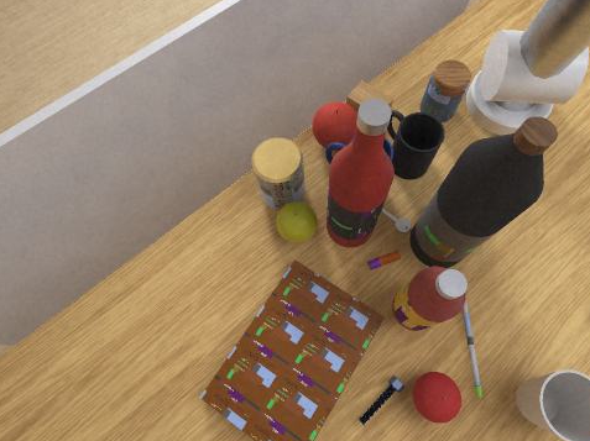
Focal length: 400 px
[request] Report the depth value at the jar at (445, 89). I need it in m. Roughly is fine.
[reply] About 0.62 metres
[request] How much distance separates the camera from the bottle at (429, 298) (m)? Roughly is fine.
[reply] About 0.44 metres
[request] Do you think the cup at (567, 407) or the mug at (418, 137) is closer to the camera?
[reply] The cup
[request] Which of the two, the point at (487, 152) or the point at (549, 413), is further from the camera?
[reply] The point at (549, 413)
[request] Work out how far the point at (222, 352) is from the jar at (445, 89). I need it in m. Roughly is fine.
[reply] About 0.53 metres
